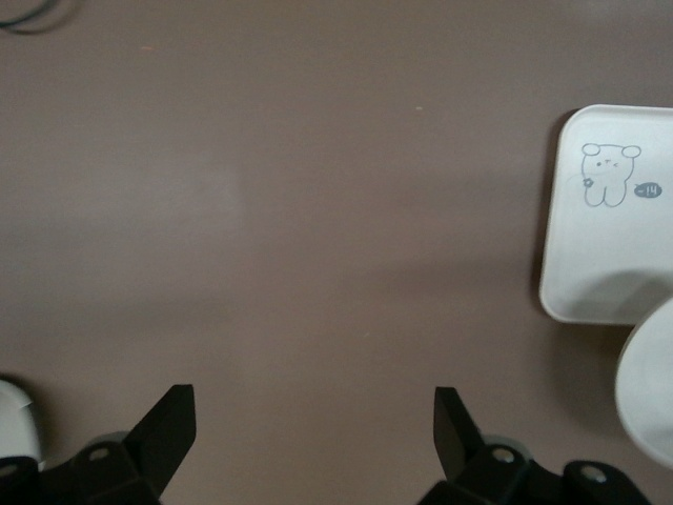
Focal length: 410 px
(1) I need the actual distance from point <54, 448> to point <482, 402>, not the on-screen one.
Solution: Best guess: 490 mm.
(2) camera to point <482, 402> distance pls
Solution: Maybe 454 mm.
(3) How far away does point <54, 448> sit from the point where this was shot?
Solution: Around 463 mm.
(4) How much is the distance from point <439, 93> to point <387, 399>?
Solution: About 328 mm, straight-line.
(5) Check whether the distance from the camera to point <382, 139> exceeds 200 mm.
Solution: yes
